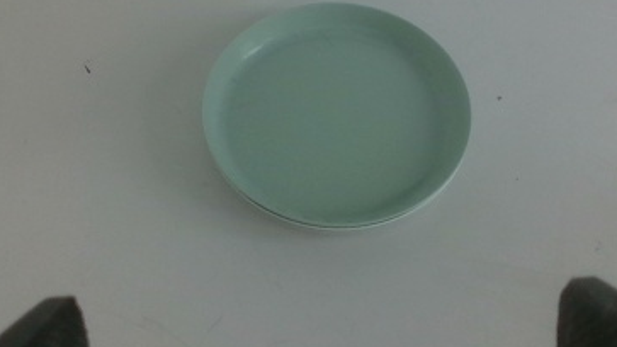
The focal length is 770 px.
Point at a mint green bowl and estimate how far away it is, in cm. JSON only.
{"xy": [335, 102], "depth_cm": 56.0}
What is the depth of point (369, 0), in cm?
62.4
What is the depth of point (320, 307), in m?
0.483
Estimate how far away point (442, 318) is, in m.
0.479
